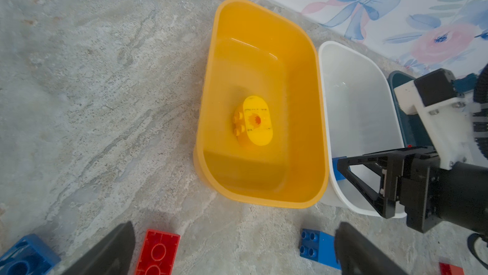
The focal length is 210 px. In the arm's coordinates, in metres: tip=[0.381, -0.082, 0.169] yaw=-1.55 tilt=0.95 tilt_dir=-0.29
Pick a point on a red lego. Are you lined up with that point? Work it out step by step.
Red lego: pixel (160, 243)
Going straight down, the gripper lands at: (174, 223)
Gap right in the picture ≈ -0.013 m
Gap up in the picture ≈ -0.016 m
Picture right, in the arm's axes = (cos(yaw), sin(yaw)) = (cos(-1.55), sin(-1.55)) = (0.021, -1.000)
Picture up, in the arm's axes = (-sin(yaw), cos(yaw)) = (1.000, 0.021)
Move = gap right × picture right + gap up × picture up = -0.013 × (0.021, -1.000) + (-0.016) × (1.000, 0.021) = (-0.016, 0.013) m
New position = tip + move = (0.381, -0.082) + (-0.016, 0.013) = (0.365, -0.069) m
Length of the move = √((-0.016)² + 0.013²) = 0.021 m
Lined up (within 0.02 m)? 0.021 ≥ 0.02, so no
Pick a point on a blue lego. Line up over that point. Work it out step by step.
Blue lego: pixel (317, 250)
Going straight down, the gripper lands at: (174, 223)
Gap right in the picture ≈ 0.167 m
Gap up in the picture ≈ -0.029 m
Picture right, in the arm's axes = (cos(yaw), sin(yaw)) = (cos(-1.55), sin(-1.55)) = (0.021, -1.000)
Picture up, in the arm's axes = (-sin(yaw), cos(yaw)) = (1.000, 0.021)
Move = gap right × picture right + gap up × picture up = 0.167 × (0.021, -1.000) + (-0.029) × (1.000, 0.021) = (-0.025, -0.168) m
New position = tip + move = (0.381, -0.082) + (-0.025, -0.168) = (0.356, -0.250) m
Length of the move = √((-0.025)² + (-0.168)²) = 0.170 m
Lined up to begin with (within 0.02 m)? 0.170 ≥ 0.02, so no
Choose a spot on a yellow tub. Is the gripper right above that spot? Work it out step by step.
Yellow tub: pixel (262, 62)
Going straight down, the gripper lands at: (174, 223)
Gap right in the picture ≈ 0.118 m
Gap up in the picture ≈ 0.224 m
Picture right, in the arm's axes = (cos(yaw), sin(yaw)) = (cos(-1.55), sin(-1.55)) = (0.021, -1.000)
Picture up, in the arm's axes = (-sin(yaw), cos(yaw)) = (1.000, 0.021)
Move = gap right × picture right + gap up × picture up = 0.118 × (0.021, -1.000) + 0.224 × (1.000, 0.021) = (0.226, -0.113) m
New position = tip + move = (0.381, -0.082) + (0.226, -0.113) = (0.607, -0.195) m
Length of the move = √(0.226² + (-0.113)²) = 0.253 m
Lined up (within 0.02 m)? 0.253 ≥ 0.02, so no
